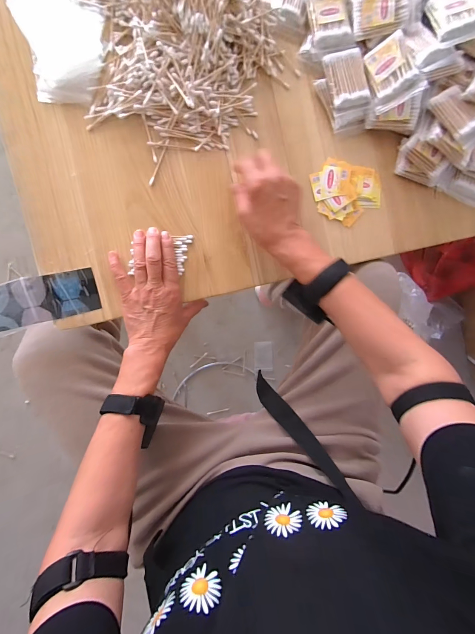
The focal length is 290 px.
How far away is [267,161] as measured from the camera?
365 millimetres

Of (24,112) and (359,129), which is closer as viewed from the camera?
(24,112)

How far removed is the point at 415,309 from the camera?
85.1cm

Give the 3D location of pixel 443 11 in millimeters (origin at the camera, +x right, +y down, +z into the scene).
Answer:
(286, -424, 397)

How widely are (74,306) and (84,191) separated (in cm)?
16.2

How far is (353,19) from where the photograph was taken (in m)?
0.417

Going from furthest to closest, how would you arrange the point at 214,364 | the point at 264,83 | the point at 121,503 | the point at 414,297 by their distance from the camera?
the point at 214,364 → the point at 414,297 → the point at 264,83 → the point at 121,503

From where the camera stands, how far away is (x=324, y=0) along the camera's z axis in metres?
0.408

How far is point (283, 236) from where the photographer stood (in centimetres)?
35.5

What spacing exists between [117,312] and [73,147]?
0.236 meters

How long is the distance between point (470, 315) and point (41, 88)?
1.280 meters

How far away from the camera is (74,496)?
0.295m

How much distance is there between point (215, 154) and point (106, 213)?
0.182 meters

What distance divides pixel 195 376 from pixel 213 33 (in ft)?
2.799

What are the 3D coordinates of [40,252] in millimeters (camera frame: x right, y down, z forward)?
(-271, -89, 394)

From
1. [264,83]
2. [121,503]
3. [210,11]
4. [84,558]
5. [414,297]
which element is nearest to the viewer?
[84,558]

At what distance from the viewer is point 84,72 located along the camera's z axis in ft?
1.278

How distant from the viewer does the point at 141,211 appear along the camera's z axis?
0.415m

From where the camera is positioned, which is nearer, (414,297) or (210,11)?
(210,11)

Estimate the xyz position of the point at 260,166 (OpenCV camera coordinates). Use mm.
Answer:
(29, -188, 359)

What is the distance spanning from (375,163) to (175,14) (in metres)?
0.348

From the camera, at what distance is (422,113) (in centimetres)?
43.2

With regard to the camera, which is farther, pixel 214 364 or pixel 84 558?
pixel 214 364
